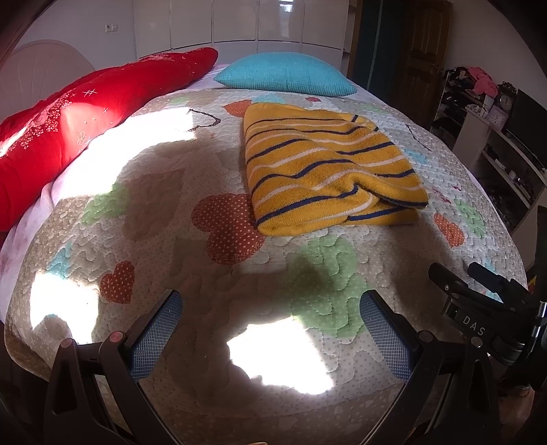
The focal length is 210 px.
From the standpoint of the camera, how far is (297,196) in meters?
0.187

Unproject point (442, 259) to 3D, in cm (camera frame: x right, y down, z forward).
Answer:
(20.3, 3.8, 18.7)

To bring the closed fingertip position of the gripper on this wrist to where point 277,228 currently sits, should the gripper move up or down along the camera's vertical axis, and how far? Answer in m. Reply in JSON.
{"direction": "up", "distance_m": 0.034}

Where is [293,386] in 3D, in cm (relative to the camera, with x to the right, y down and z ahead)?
(1.5, 11.1, 11.6)

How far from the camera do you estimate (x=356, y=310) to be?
0.154 metres

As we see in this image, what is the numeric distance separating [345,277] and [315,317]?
0.046 m

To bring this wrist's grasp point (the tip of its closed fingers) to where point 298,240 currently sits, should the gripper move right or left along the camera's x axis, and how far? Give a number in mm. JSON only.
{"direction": "right", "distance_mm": 26}

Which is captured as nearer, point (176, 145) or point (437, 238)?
point (437, 238)

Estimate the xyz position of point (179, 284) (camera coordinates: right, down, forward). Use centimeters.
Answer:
(-7.9, 4.8, 16.2)

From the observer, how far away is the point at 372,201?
0.636 feet

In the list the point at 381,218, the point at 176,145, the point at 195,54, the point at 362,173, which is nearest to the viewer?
the point at 362,173

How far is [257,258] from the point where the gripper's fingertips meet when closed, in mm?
55

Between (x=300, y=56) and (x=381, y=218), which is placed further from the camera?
(x=300, y=56)

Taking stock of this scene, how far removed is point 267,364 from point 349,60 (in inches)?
126.70

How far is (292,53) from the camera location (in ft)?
1.735

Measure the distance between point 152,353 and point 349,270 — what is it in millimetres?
165

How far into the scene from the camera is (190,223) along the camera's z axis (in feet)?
0.684

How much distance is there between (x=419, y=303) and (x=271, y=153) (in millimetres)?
222

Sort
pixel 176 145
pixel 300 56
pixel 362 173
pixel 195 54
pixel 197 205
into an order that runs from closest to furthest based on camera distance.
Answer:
1. pixel 362 173
2. pixel 197 205
3. pixel 176 145
4. pixel 300 56
5. pixel 195 54

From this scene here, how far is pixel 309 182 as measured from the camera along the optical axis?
20.8 centimetres

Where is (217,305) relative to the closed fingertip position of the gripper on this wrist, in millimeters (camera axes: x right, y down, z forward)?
(-42, 26, 22)

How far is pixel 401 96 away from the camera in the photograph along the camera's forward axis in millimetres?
2181

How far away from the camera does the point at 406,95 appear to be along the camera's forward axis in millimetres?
2061

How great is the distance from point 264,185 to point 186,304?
0.129 m

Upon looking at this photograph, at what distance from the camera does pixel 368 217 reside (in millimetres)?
202

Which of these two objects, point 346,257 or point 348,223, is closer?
point 346,257

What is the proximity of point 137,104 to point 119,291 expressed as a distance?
0.608 m
